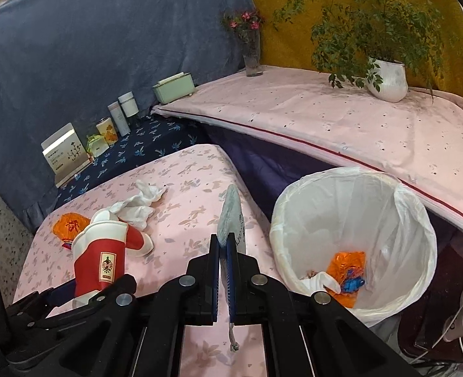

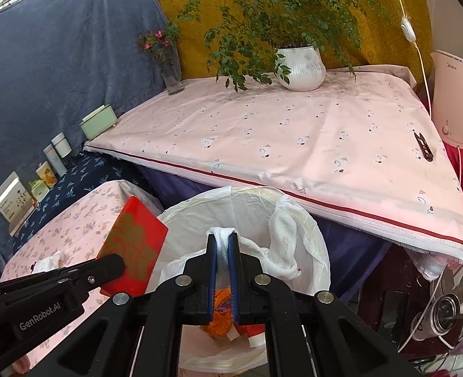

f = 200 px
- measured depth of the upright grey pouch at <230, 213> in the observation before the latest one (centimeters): 13.7
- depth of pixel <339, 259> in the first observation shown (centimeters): 39.6
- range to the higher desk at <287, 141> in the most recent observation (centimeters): 34.0
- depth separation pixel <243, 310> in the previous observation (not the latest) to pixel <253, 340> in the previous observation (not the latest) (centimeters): 10.4
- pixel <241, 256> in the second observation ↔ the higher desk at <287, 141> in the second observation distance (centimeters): 28.1
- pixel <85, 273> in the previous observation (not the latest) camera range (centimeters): 13.8
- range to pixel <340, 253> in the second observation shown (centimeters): 49.3
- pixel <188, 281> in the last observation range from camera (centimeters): 7.8
